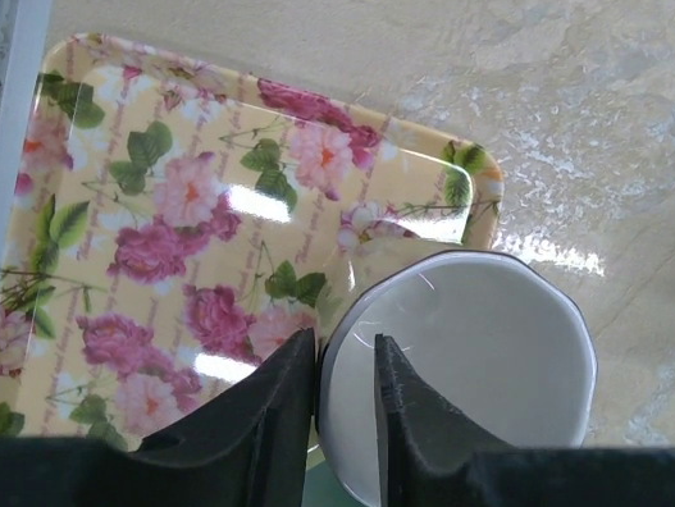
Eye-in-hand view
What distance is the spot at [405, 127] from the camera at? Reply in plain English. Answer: Looks like 22.8 centimeters.
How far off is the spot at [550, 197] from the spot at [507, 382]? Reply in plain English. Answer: Straight line: 12.6 centimeters.
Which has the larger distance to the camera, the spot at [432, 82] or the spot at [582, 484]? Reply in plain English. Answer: That's the spot at [432, 82].
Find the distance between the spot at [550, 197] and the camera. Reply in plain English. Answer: Maybe 24.8 centimeters.
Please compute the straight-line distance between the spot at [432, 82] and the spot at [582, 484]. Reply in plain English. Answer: Just about 23.4 centimeters.
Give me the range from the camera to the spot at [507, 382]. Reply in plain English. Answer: 15.9 centimeters from the camera.
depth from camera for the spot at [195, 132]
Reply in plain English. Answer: Approximately 23.8 centimeters.
